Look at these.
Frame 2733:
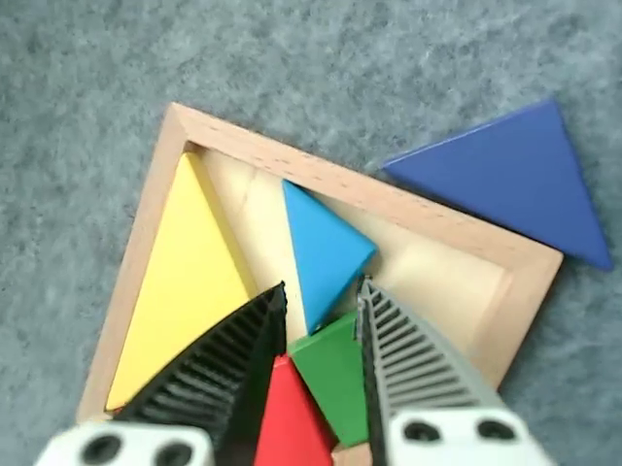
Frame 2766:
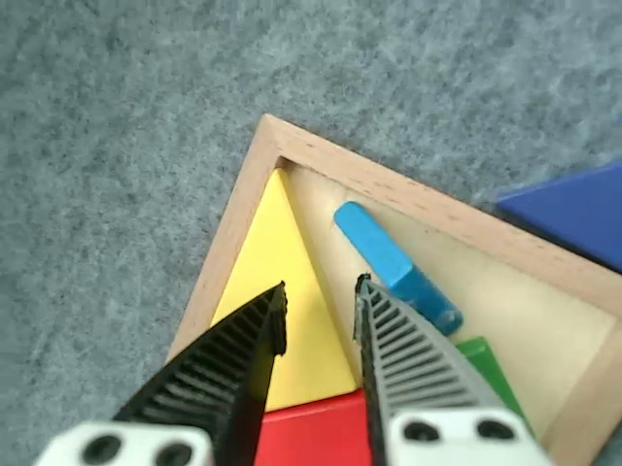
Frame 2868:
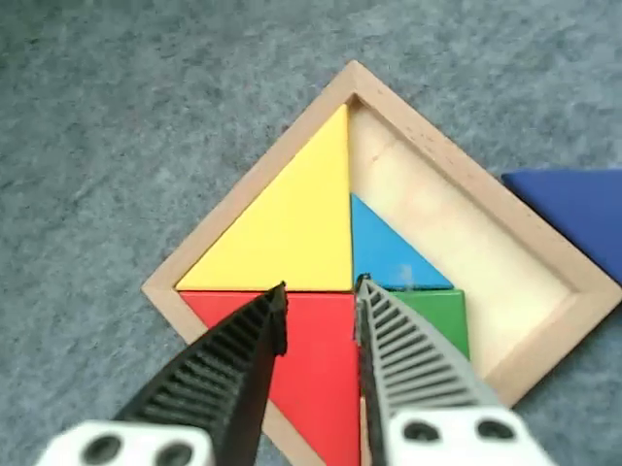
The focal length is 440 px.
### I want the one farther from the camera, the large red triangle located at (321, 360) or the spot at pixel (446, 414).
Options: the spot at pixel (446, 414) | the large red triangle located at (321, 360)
the large red triangle located at (321, 360)

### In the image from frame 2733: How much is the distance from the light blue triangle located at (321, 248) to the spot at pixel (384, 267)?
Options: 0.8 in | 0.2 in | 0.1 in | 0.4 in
0.8 in

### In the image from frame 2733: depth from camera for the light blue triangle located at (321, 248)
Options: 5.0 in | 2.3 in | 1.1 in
5.0 in

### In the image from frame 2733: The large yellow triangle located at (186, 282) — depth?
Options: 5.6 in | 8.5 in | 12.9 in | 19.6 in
5.6 in

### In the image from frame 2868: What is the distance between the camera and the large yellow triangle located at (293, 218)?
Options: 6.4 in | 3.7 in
6.4 in

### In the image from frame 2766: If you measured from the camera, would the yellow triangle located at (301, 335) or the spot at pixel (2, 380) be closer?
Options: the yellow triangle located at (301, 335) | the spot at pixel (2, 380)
the yellow triangle located at (301, 335)

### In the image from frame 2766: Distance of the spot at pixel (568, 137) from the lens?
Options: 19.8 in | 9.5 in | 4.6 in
4.6 in

